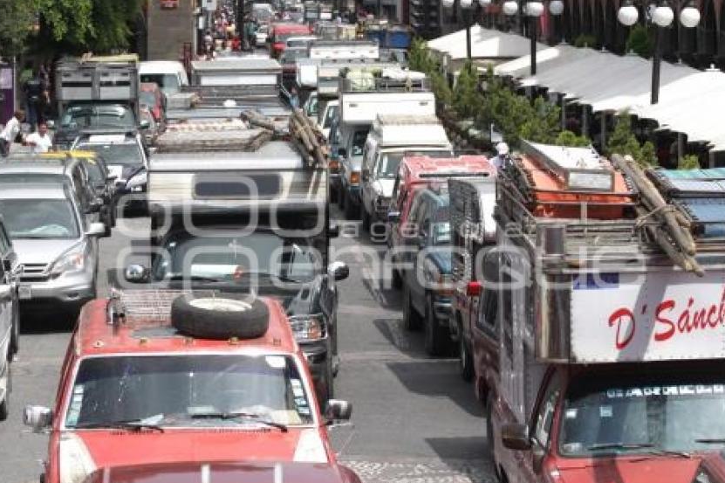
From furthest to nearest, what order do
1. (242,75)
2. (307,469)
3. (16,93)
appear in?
(16,93)
(242,75)
(307,469)

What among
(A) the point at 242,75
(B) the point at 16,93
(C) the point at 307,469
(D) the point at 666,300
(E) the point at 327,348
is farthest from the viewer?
(B) the point at 16,93

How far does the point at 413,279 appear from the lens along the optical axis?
21.4m

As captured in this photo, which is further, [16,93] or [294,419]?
[16,93]

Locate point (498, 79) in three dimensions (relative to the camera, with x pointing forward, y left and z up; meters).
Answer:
(41.68, -3.01, 3.57)

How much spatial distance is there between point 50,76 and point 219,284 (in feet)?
132

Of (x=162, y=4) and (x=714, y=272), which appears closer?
(x=714, y=272)

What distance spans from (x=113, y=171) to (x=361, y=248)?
6.51 metres

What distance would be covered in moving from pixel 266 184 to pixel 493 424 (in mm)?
6125

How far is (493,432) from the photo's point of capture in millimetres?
14126

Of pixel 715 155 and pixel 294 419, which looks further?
pixel 715 155

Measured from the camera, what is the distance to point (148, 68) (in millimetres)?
55498

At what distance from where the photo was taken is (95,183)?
3063 cm

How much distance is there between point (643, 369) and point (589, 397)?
0.40 m

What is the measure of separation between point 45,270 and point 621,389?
39.0 feet

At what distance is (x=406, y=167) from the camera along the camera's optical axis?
26327mm

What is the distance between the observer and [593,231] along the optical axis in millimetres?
11406

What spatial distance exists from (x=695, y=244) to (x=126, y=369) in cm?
344

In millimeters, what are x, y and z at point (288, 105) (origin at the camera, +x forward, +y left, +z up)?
(36842, 1451, 2663)

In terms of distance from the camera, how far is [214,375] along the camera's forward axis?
1106cm

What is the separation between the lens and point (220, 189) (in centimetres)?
1939

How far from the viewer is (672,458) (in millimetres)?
10493

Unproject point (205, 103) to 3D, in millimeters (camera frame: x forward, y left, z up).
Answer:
(35843, 2990, 2624)
